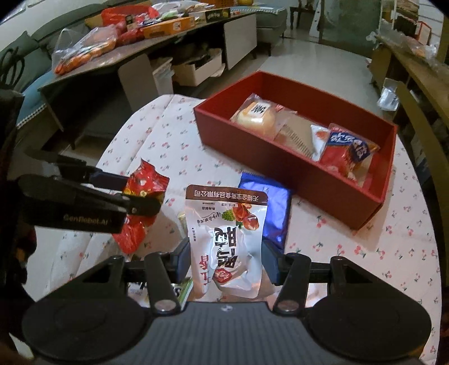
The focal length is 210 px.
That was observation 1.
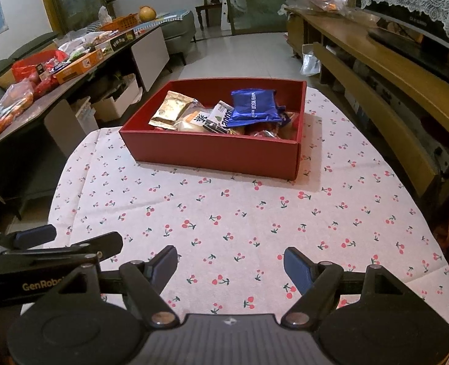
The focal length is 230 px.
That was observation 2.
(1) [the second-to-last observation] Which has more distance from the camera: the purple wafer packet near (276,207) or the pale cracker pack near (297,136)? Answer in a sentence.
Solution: Comparing the pale cracker pack near (297,136) with the purple wafer packet near (276,207), the object at greater depth is the pale cracker pack.
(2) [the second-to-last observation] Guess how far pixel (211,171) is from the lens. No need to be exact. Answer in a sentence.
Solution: Relative to the camera, pixel (211,171) sits at a depth of 31 cm.
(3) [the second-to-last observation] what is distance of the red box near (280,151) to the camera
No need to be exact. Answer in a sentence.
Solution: Relative to the camera, the red box near (280,151) sits at a depth of 23 cm.
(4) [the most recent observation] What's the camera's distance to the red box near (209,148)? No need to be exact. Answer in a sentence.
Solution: The estimated depth of the red box near (209,148) from the camera is 31 cm.
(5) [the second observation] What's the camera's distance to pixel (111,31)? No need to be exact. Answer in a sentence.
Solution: The distance from the camera to pixel (111,31) is 92 cm.
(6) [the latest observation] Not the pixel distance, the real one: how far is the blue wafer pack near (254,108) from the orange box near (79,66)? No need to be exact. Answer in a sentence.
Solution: As the crow flies, the blue wafer pack near (254,108) to the orange box near (79,66) is 62 cm.
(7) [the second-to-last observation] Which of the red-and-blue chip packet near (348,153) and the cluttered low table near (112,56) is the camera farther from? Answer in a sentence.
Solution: Of the red-and-blue chip packet near (348,153) and the cluttered low table near (112,56), the more distant from the viewpoint is the cluttered low table.
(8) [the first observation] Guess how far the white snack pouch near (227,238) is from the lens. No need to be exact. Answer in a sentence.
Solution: The white snack pouch near (227,238) has a depth from the camera of 14 cm.
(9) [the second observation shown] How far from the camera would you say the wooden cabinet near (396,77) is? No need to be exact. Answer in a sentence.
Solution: Judging by eye, the wooden cabinet near (396,77) is 27 cm from the camera.
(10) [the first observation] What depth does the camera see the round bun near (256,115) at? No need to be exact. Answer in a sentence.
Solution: The distance from the camera to the round bun near (256,115) is 27 cm.
